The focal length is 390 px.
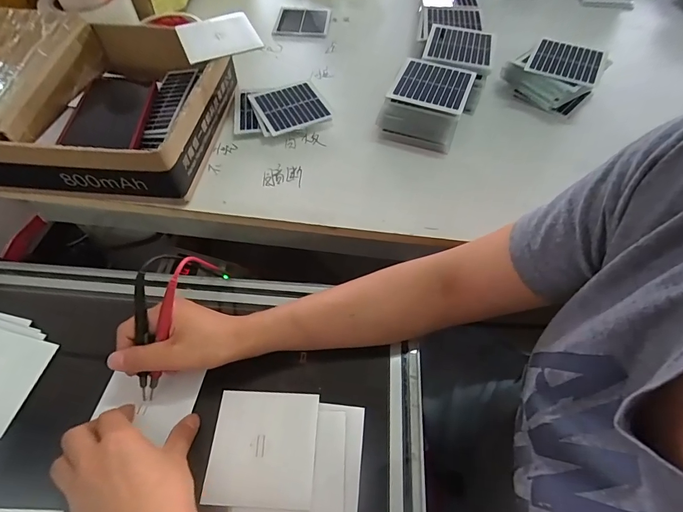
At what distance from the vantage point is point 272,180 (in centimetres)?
45.0

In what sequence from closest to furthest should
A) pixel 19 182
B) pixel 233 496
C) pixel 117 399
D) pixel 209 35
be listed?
pixel 233 496 → pixel 117 399 → pixel 19 182 → pixel 209 35

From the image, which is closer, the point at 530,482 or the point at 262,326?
the point at 530,482

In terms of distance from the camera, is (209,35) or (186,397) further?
(209,35)

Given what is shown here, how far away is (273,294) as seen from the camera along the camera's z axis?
17.10 inches

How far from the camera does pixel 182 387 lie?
0.38 m

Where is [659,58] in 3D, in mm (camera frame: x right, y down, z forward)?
(591, -368, 722)

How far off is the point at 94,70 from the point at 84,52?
23mm

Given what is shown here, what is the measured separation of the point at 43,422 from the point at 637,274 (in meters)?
0.65

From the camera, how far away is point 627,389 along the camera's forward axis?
0.23 m

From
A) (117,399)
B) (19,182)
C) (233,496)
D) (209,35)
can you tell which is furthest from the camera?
(209,35)

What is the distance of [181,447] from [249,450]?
0.179 feet

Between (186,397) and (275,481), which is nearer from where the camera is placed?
(275,481)

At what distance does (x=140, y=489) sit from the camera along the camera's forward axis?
0.26 metres

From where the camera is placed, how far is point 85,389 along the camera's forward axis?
527mm

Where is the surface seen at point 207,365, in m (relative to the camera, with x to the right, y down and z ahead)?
(-0.121, 0.099, 0.346)

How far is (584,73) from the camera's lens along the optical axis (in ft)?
1.64

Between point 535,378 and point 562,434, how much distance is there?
38 millimetres

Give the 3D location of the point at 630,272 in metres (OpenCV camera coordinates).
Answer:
(0.170, 0.010, 0.228)

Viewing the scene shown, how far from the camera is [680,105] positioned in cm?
74.6

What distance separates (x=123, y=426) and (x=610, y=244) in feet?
1.19

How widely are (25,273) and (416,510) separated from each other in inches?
19.33

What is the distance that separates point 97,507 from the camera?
256mm
